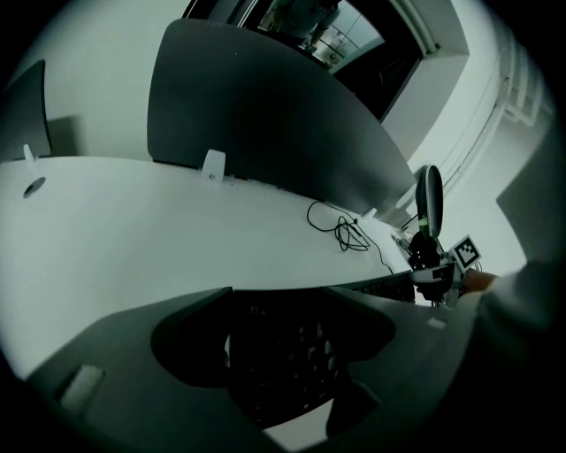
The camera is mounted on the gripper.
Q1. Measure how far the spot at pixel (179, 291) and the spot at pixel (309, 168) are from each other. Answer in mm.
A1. Approx. 313 mm

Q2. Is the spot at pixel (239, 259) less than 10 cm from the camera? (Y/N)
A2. N

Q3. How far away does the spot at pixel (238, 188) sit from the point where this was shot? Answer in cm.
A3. Approx. 25.8 cm

